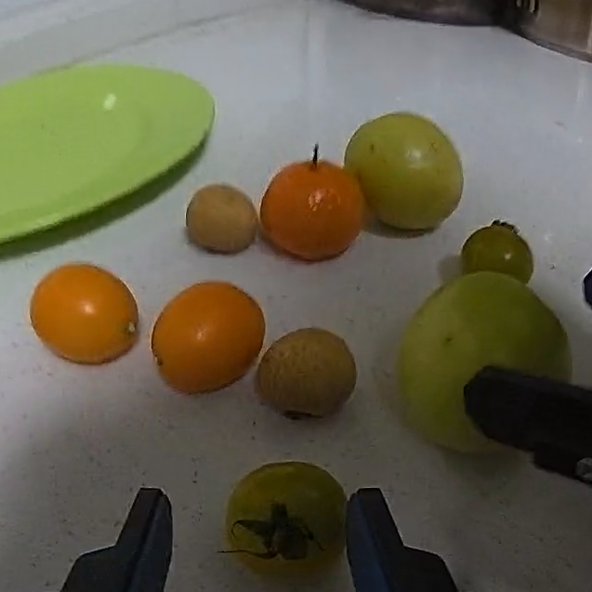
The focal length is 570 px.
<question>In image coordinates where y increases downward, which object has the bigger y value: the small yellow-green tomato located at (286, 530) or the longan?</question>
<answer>The small yellow-green tomato.</answer>
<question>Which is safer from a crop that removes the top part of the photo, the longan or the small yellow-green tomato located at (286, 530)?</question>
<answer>The small yellow-green tomato.</answer>
